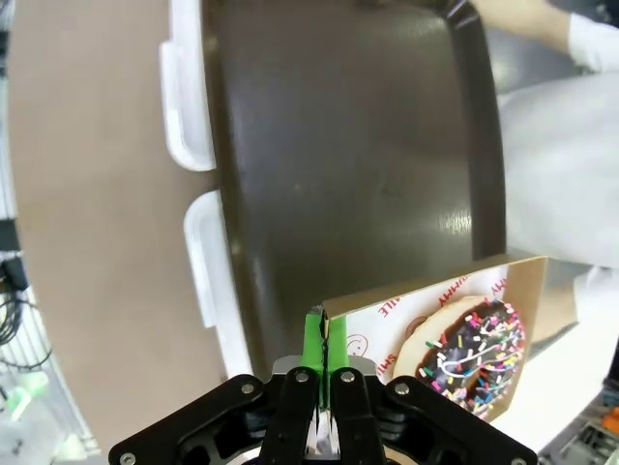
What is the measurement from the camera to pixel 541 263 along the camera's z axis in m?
0.176

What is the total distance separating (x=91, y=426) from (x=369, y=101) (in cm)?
62.4

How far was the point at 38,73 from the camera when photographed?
0.342 m

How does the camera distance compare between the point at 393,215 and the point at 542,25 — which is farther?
the point at 542,25

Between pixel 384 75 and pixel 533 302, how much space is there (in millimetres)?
250

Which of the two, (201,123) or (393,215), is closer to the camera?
(393,215)

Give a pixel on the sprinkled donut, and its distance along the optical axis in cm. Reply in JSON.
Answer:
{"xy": [474, 353], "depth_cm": 15.8}

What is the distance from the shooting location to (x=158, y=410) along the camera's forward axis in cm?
48.0

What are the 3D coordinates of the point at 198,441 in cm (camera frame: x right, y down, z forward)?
(-2.9, 5.3, 7.9)

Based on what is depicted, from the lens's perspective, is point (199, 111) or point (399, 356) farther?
point (199, 111)

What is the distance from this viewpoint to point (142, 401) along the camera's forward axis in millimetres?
469

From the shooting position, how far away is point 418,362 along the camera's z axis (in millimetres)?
158

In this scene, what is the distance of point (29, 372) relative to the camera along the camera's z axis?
0.508 metres

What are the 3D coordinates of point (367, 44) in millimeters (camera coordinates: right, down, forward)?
(55, -194, 305)

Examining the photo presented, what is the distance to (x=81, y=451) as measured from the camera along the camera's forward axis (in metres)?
0.562

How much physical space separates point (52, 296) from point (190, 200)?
0.252 m

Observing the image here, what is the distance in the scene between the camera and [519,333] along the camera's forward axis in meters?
0.165

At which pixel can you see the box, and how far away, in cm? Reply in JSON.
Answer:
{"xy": [416, 310], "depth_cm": 16.7}

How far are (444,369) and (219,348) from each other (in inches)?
16.21
